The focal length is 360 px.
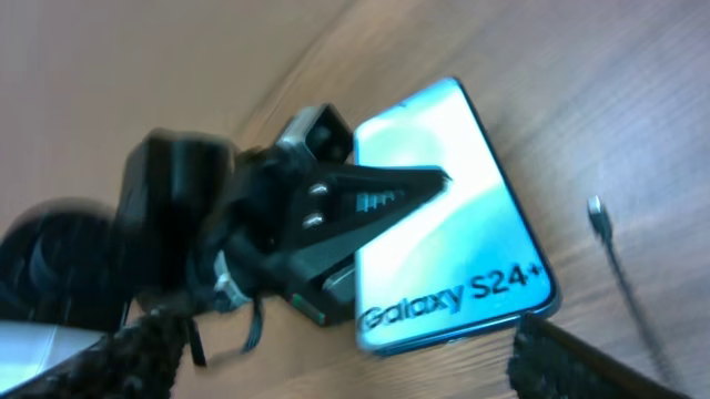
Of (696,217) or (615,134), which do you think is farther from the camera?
(615,134)

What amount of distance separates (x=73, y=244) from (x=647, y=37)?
38.3 cm

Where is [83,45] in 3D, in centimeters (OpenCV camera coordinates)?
(-26.8, -15.2, 35.6)

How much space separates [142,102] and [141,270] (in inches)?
13.18

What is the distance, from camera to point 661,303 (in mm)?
242

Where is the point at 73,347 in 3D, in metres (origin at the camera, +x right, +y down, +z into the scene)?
(-0.124, 0.067, 0.159)

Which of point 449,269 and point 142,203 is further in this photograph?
point 142,203

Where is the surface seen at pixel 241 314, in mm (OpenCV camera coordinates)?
(-161, 169, 522)

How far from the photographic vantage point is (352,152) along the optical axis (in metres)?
0.25

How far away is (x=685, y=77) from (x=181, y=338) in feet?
1.09

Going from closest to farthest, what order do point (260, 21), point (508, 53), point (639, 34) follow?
point (639, 34) → point (508, 53) → point (260, 21)

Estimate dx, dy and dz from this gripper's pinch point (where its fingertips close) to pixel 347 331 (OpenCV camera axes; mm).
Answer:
(-4, 115, 307)

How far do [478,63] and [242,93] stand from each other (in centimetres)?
31.6

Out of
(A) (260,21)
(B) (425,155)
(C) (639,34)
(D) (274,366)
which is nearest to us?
(B) (425,155)

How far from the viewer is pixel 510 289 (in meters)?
0.12

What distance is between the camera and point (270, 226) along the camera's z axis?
185 mm

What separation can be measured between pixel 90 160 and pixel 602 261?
1.914 ft

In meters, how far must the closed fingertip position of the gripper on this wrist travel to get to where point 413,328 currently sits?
0.05

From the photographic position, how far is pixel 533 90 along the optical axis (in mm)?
303

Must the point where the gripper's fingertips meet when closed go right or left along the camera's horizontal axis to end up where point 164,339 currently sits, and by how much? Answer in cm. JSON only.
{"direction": "left", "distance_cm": 4.3}

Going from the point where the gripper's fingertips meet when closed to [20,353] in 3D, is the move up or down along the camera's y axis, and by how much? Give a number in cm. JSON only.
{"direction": "down", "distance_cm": 2.9}

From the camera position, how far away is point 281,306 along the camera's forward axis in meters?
0.47

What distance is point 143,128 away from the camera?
47.2 cm

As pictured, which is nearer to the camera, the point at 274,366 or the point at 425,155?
the point at 425,155

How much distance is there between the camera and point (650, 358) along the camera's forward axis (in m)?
0.24

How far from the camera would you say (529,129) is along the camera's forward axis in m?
0.30

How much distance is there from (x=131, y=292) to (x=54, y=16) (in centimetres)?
30.4
